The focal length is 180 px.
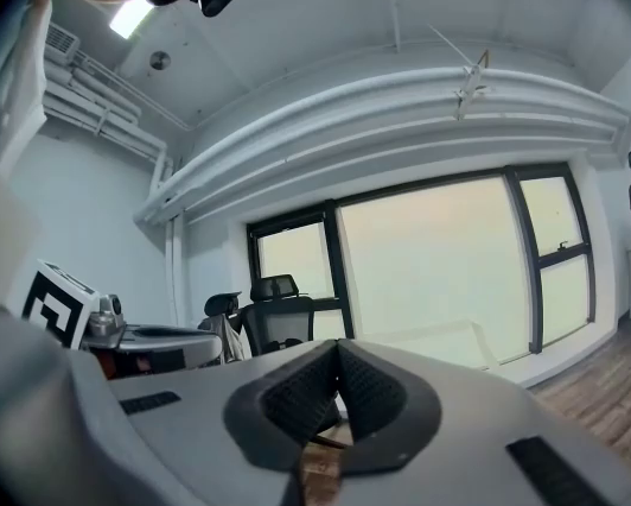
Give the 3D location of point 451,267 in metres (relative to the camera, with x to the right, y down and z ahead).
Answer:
(1.113, 0.127, 1.226)

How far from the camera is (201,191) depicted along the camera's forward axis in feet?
4.826

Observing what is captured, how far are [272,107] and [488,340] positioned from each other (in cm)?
297.7

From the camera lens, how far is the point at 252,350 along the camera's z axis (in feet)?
3.774

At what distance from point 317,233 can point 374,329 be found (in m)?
1.018

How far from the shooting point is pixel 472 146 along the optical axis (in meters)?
0.917

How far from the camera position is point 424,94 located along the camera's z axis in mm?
738

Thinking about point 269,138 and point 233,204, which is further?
point 233,204

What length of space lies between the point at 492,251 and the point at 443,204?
1.964 ft

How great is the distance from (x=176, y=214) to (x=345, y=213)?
1.828m

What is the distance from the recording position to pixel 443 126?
952 mm

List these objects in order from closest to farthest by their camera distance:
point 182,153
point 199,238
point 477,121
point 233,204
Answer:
point 477,121
point 233,204
point 199,238
point 182,153

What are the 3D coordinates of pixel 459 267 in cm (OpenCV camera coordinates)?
(118.2, 12.7, 119.8)

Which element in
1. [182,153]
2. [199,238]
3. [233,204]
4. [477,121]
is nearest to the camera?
[477,121]

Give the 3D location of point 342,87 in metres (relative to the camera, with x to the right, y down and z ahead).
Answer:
(0.119, -0.879, 0.735)

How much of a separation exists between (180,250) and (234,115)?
165.0cm

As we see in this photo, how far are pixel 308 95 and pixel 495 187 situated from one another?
6.315ft

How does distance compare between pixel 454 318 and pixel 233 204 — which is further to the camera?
pixel 233 204

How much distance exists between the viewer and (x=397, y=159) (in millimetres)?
1142

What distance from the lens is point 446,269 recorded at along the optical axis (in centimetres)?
124.2

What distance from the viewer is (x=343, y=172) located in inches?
51.19

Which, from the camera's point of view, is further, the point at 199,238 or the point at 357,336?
the point at 199,238

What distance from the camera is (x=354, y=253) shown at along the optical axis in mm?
1559
